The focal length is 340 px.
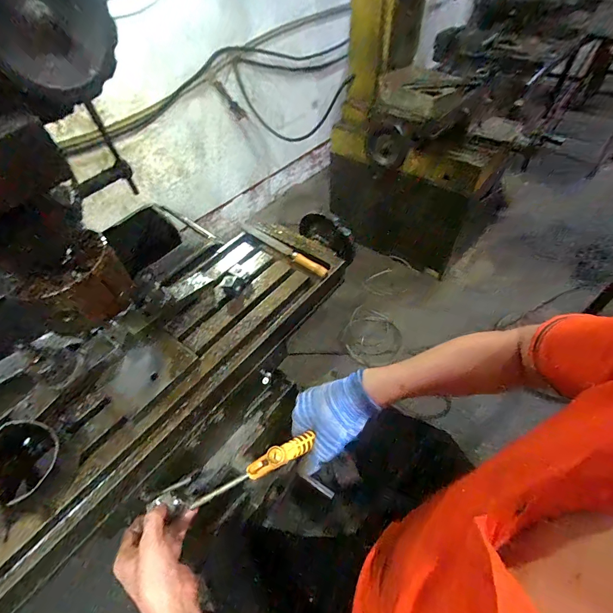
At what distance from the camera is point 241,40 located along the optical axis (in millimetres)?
1786

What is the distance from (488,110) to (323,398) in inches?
48.47

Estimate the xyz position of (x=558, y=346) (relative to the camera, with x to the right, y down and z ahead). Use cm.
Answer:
(26.4, 4.3, 36.1)

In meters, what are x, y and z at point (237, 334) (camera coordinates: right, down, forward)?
(-0.117, 0.049, 0.570)

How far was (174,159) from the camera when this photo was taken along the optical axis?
169.4 cm

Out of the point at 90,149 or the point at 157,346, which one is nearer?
the point at 157,346

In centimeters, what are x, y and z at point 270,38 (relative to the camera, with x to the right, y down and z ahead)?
(-19.7, -141.4, 184.7)

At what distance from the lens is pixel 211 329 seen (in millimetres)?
581

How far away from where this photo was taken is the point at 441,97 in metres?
1.069

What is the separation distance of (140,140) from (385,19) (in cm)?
110.7

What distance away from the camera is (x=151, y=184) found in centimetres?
170.6

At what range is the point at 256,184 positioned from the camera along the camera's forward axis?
2.141 meters

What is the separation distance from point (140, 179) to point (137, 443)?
1.557 m

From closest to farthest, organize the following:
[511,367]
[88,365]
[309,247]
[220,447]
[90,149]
[511,367], [88,365], [220,447], [309,247], [90,149]

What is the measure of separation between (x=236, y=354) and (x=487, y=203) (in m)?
1.346

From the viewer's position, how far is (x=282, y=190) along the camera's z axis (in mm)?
2377

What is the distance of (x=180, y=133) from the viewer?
64.87 inches

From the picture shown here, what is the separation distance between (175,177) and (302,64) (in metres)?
1.047

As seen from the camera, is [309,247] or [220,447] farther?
[309,247]

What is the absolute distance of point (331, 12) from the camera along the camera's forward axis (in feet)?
6.315

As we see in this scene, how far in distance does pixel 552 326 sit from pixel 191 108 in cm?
175.6

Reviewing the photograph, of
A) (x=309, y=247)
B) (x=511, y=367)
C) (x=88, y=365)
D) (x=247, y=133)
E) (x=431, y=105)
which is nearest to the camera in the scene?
(x=511, y=367)

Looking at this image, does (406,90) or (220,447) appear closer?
(220,447)
